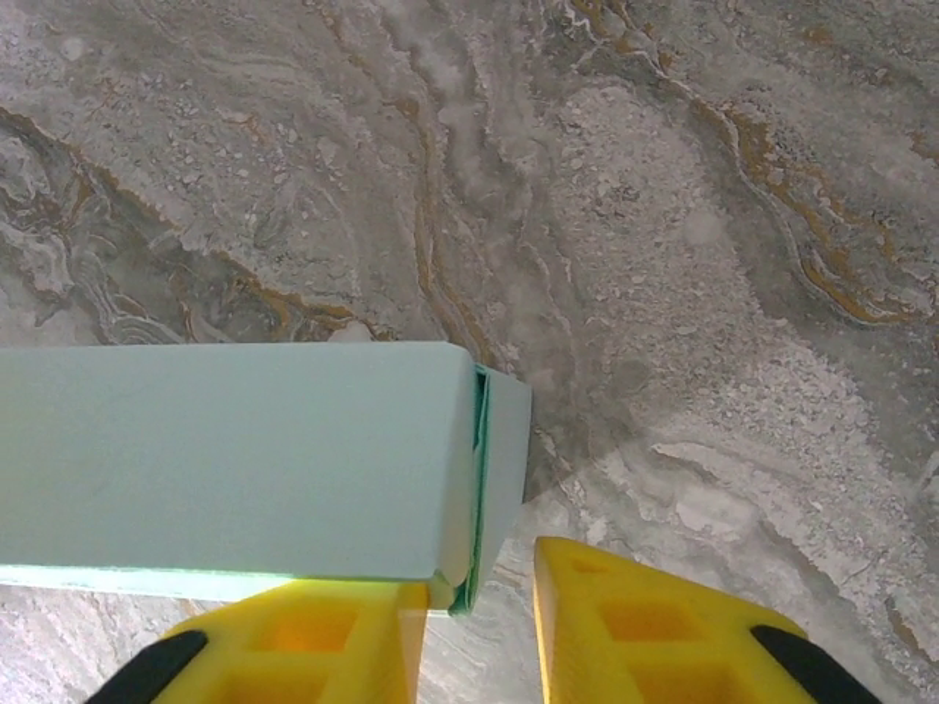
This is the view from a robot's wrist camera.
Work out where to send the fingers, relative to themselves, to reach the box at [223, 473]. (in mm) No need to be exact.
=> 40 mm left / 16 mm up / 5 mm forward.
